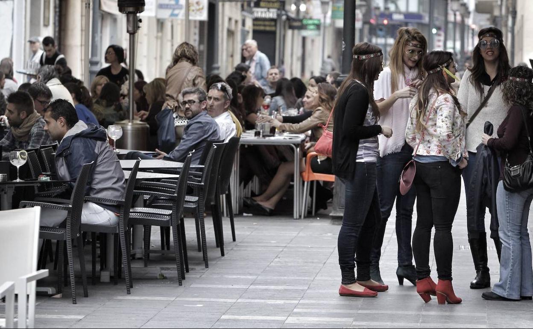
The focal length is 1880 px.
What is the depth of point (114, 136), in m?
18.564
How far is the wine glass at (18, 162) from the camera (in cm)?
1419.0
